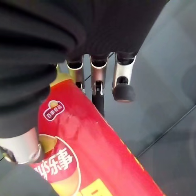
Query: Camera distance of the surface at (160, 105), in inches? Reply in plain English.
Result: From the viewpoint of this photo, the surface at (160, 105) is 12.9 in away.
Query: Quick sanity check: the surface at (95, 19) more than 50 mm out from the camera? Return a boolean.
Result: True
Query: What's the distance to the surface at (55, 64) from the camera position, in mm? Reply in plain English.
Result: The depth of the surface at (55, 64) is 71 mm.
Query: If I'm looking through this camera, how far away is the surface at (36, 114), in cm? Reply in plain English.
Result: The range from the camera to the surface at (36, 114) is 6.9 cm.
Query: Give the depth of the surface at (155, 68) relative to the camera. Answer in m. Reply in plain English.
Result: The distance between the lens and the surface at (155, 68) is 0.317 m.
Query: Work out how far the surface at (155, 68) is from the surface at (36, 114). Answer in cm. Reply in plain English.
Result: The distance separating the surface at (155, 68) and the surface at (36, 114) is roughly 30.9 cm.
